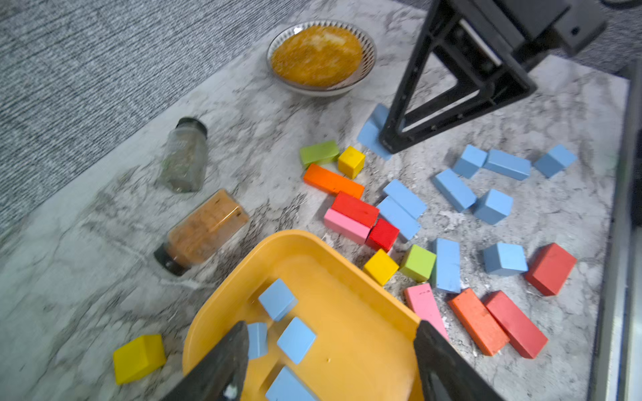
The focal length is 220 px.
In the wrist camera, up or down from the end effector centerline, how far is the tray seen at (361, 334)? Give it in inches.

5.8 inches down

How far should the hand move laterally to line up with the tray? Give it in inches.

1.5 inches to the right

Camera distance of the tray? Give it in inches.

9.9 inches

